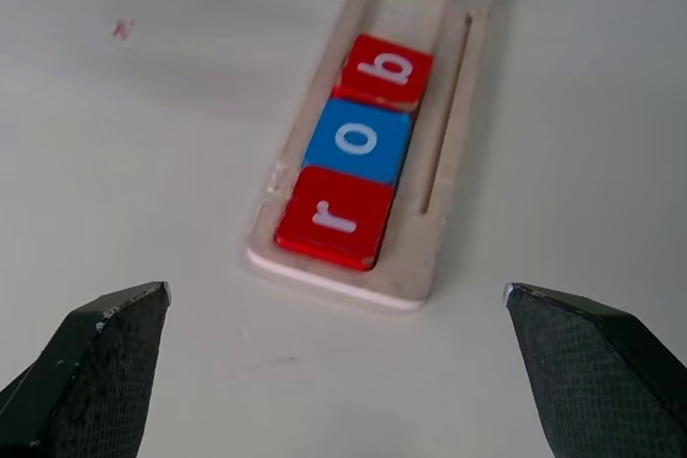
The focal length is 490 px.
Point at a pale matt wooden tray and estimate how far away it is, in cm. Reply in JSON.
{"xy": [442, 164], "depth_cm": 16.7}
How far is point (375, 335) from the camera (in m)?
0.146
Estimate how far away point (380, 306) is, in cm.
14.8
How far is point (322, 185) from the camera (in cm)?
15.7
